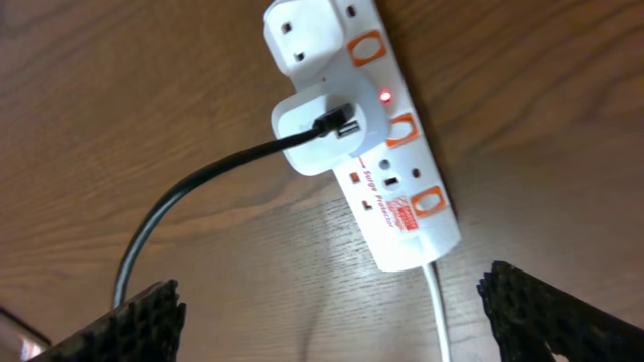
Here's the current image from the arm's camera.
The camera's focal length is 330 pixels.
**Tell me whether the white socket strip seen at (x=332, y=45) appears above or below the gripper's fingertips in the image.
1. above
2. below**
1.

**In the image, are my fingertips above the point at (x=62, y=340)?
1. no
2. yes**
2.

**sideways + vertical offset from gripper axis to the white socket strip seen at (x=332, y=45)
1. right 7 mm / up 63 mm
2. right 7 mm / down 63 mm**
1.

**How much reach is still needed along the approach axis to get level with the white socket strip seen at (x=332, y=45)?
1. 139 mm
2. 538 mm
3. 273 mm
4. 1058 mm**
1.

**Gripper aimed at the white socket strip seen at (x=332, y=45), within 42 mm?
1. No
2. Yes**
1.

